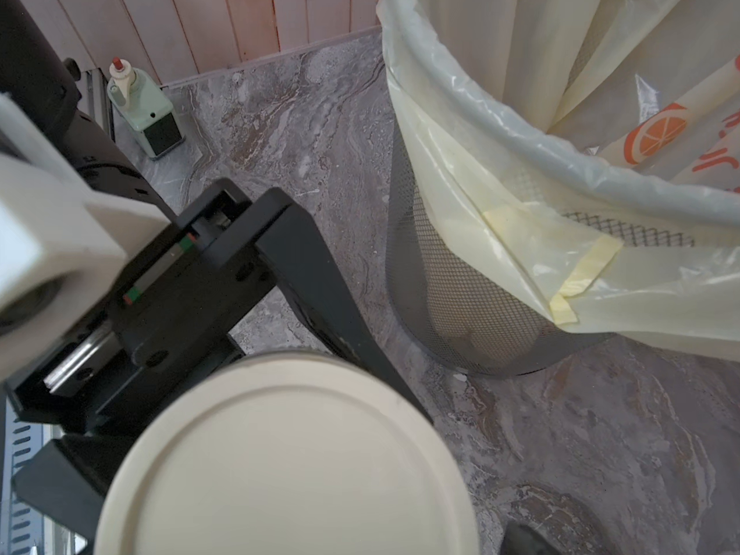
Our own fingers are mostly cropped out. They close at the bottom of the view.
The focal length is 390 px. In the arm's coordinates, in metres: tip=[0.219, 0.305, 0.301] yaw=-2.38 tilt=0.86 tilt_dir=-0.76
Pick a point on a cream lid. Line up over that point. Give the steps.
Cream lid: at (285, 527)
Where the gripper would land: (322, 550)
Error right in the image ≈ -0.007 m
Error up in the image ≈ 0.006 m
Image right, in the arm's axes = (cos(yaw), sin(yaw)) = (cos(-2.38), sin(-2.38)) = (-0.724, -0.690)
Image up, in the arm's axes = (-sin(yaw), cos(yaw)) = (0.690, -0.724)
Move = error right · image right + error up · image up = -0.007 · (-0.724, -0.690) + 0.006 · (0.690, -0.724) = (0.009, 0.000) m
New position = tip + move = (0.219, 0.305) + (0.009, 0.000) = (0.228, 0.305) m
Length of the move = √(0.009² + 0.000²) = 0.009 m
Lined up before the move (within 0.02 m)? 0.009 < 0.02, so yes
